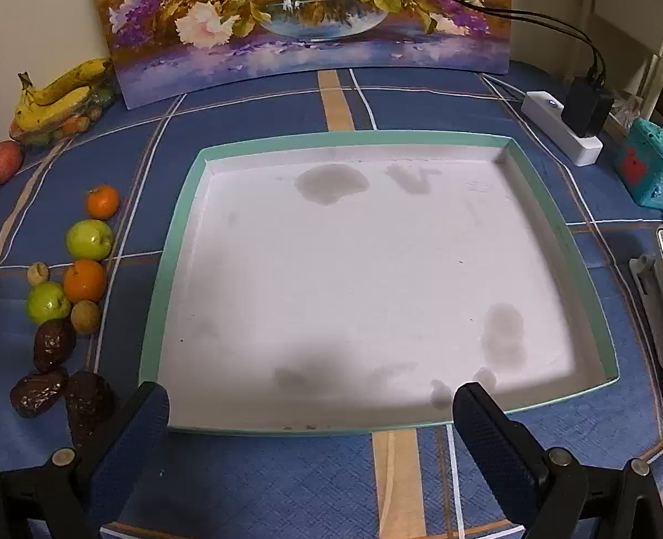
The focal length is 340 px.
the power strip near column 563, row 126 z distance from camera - 30.4cm
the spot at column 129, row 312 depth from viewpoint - 22.2cm
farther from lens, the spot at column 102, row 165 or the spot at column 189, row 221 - the spot at column 102, row 165
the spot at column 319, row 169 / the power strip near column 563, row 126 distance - 29.9cm
